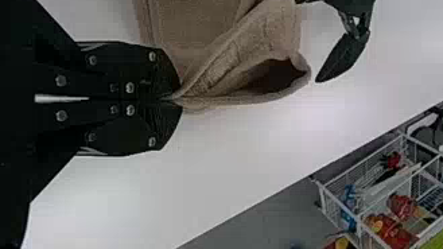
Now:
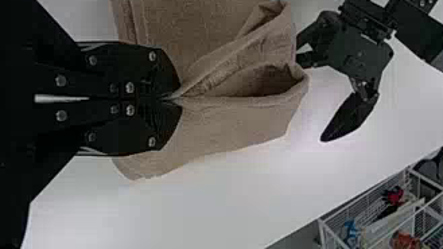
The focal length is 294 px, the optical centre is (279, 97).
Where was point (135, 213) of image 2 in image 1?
[151, 158]
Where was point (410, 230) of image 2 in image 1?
[406, 192]
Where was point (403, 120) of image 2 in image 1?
[397, 76]
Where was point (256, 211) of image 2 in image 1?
[261, 160]
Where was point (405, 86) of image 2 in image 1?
[400, 43]
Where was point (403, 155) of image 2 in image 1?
[397, 110]
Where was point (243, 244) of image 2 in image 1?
[249, 190]
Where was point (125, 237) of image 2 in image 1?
[144, 180]
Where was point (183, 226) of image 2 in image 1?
[195, 172]
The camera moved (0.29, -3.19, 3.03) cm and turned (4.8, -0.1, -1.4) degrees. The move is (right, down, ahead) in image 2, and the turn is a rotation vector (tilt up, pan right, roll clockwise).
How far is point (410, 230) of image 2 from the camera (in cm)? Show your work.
In image 1: (406, 192)
Lens distortion: small
Corrected for the turn = (406, 192) rotated by (-4.8, 0.1, 1.4) degrees = (408, 223)
Parallax in y = 223 − 230 = -7 px, too small to triangulate
Estimated depth ≈ 206.2 cm
